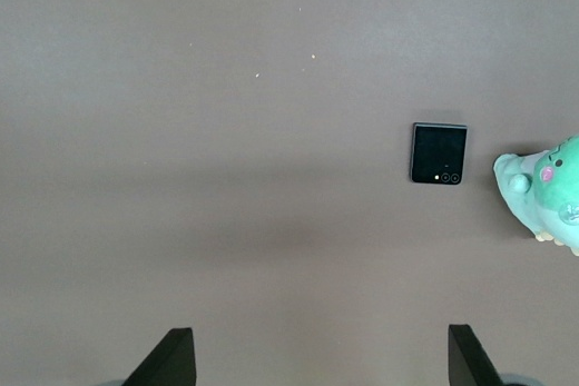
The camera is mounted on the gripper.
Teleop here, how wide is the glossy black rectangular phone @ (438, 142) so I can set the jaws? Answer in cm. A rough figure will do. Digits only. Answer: 7
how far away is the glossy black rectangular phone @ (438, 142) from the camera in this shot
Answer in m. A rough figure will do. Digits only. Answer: 0.60
